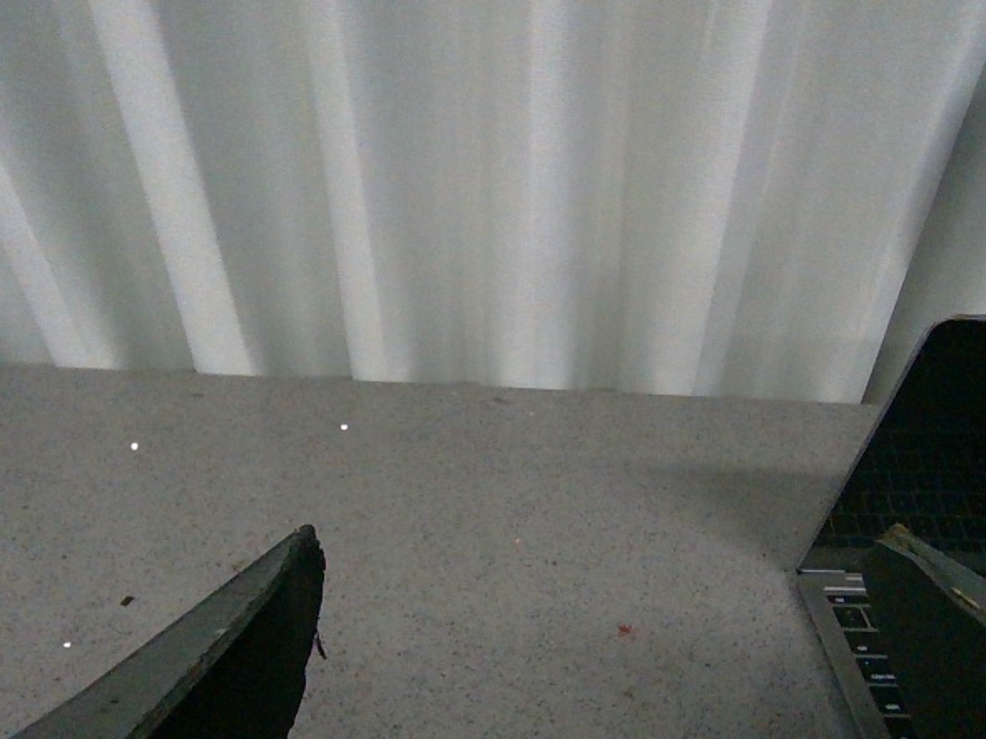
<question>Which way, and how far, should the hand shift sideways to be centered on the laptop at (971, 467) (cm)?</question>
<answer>Around 23.3 centimetres right.</answer>
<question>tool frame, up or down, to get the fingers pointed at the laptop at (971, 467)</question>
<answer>Shift down.</answer>
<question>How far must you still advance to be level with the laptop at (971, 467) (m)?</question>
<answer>Estimated 0.223 metres.</answer>
